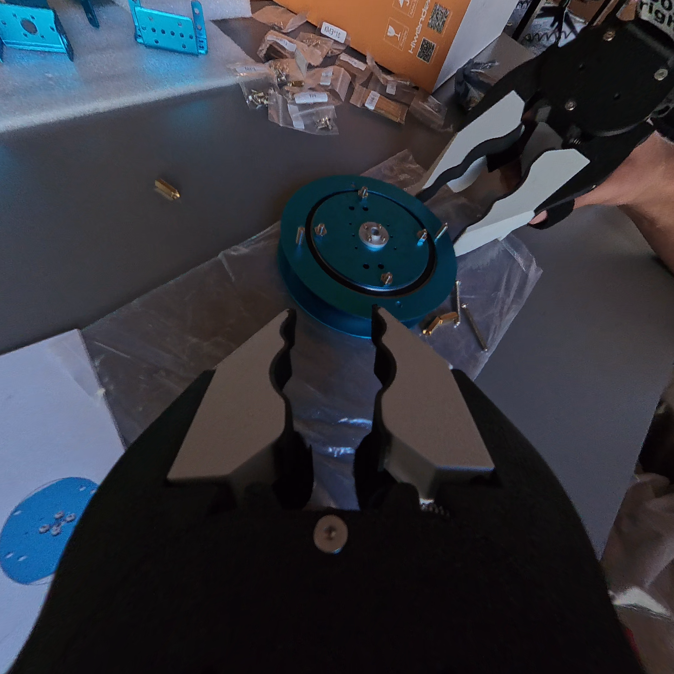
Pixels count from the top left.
how much further is point <182, 389> than point <197, 442> from the cam
Give it in mm.
77 millimeters

distance camera point <463, 384>
Give it in mm.
88 millimeters

What distance is there between point <197, 442> and point <458, 330>, in mm?
184 millimeters

How far do you reckon point <64, 137> is from point <432, 148>, in mm?
308 millimeters

What's the camera's distance to point <458, 330>, in mm?
203 millimeters

Point <64, 137> vs point <663, 348>: is the first one farther from the camera? Reply YES or NO.
NO

What's the z-distance of point <432, 148> from the camera, in mm?
292 millimeters

